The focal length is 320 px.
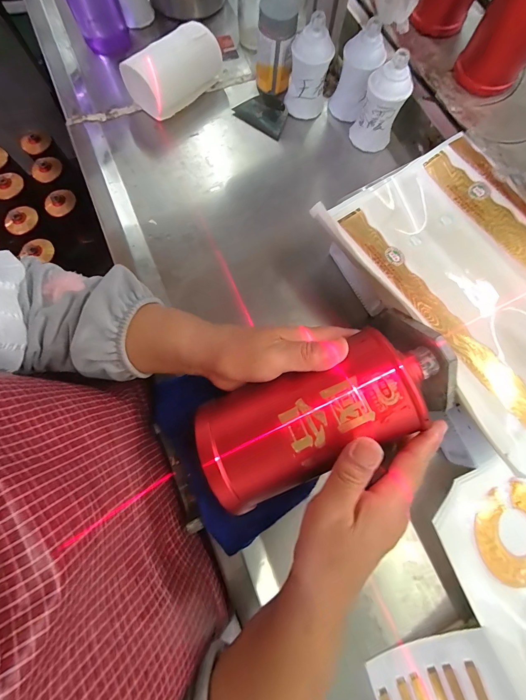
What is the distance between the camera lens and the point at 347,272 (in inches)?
15.20

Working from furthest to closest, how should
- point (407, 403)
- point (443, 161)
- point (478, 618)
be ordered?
point (443, 161)
point (478, 618)
point (407, 403)

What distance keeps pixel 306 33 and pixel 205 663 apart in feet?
2.092

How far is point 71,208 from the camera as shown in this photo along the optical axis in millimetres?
843

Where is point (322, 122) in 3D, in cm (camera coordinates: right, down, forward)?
(9.2, -35.7, 44.6)

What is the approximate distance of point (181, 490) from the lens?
0.330 m

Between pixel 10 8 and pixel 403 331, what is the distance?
203.5 centimetres

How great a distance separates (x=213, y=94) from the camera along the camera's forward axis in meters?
0.446

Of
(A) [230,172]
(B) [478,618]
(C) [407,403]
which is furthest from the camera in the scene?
(A) [230,172]

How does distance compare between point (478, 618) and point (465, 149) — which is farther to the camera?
point (465, 149)

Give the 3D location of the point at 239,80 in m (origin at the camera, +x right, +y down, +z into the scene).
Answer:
(-0.038, -0.432, 0.448)

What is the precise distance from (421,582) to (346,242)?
0.337m

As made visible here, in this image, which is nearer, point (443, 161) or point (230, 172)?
point (443, 161)

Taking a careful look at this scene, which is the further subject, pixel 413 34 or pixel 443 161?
pixel 413 34

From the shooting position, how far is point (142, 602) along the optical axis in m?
0.242

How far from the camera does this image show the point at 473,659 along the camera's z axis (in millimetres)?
317

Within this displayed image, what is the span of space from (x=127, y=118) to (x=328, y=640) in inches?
23.54

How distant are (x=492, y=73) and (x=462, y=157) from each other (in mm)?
180

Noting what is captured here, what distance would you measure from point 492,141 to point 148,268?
1.667 feet

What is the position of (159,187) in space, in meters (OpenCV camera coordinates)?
(-0.141, -0.226, 0.408)

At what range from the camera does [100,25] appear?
1.420 ft

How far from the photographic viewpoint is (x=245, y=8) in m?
0.411

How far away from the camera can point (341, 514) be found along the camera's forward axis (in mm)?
213
